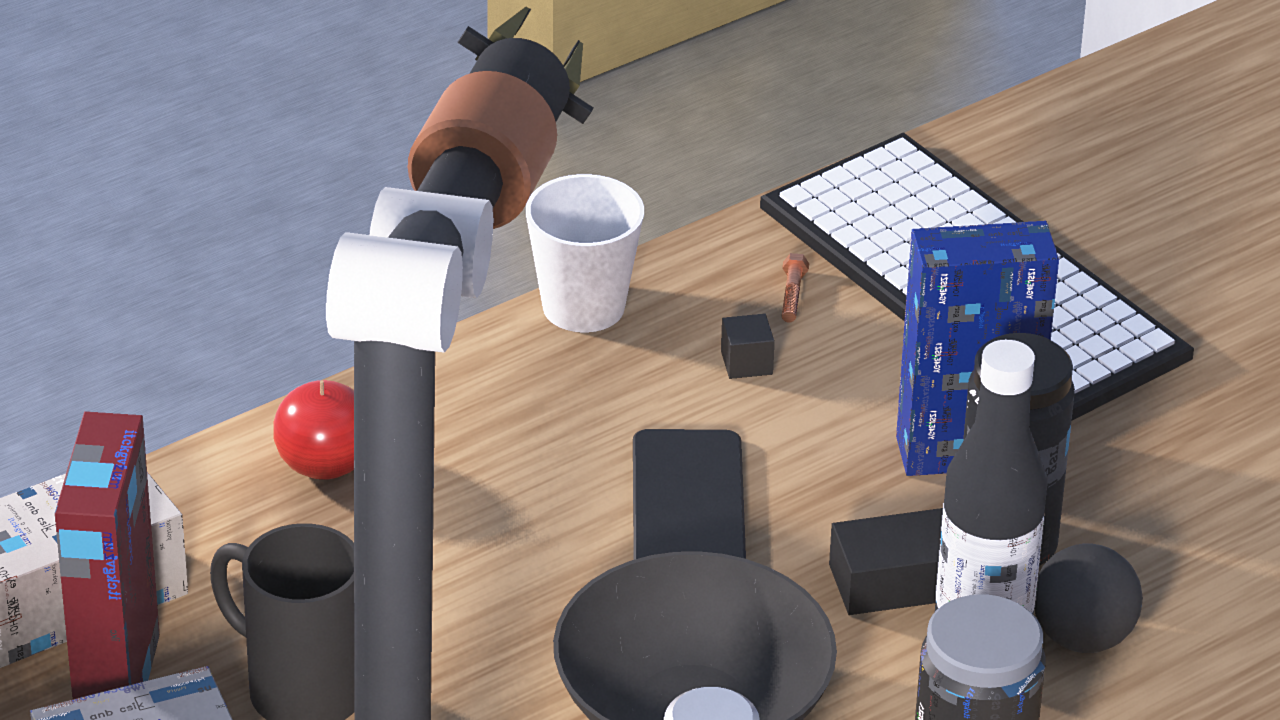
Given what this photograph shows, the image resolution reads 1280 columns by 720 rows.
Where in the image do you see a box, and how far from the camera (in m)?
(107, 556), 2.350 m

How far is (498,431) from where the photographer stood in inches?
105.06

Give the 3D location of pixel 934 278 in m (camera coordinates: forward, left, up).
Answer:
(2.539, -0.183, 0.051)

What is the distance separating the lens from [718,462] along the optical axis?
8.647ft

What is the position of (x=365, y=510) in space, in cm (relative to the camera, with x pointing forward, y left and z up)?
(207.9, 13.9, -7.6)

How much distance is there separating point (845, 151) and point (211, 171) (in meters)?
0.652

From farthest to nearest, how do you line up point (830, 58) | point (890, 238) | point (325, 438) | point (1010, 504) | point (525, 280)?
1. point (830, 58)
2. point (525, 280)
3. point (890, 238)
4. point (325, 438)
5. point (1010, 504)

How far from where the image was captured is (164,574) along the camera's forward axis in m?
2.520

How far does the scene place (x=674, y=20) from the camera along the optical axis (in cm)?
434.8

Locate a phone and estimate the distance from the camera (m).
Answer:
(688, 492), 2.612 m

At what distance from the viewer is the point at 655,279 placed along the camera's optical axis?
110.08 inches

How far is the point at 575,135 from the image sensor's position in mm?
4244

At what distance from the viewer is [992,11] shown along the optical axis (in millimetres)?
4434

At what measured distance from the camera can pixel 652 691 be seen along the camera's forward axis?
247.6 centimetres

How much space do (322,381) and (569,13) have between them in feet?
5.569

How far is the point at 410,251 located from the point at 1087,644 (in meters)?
0.652

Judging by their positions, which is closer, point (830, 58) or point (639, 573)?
point (639, 573)

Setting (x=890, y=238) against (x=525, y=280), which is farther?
(x=525, y=280)

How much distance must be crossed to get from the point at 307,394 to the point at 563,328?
0.223 meters
